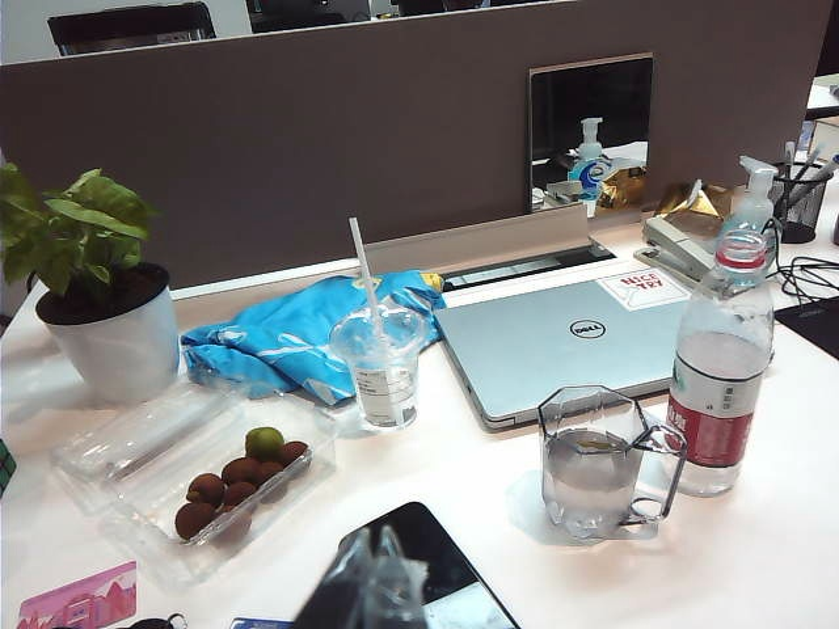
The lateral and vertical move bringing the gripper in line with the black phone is 1.1 in to the right and 12.2 in down.
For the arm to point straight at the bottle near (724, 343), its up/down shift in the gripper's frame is 5.9 in down.
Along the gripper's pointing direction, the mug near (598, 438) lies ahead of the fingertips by 12.5 in.
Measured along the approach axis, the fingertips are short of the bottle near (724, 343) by 12.1 in.
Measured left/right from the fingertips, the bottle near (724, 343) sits 8.6 in to the right.
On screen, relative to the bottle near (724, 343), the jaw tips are lower.
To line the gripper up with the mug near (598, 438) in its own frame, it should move 5.7 in to the right and 9.7 in down.
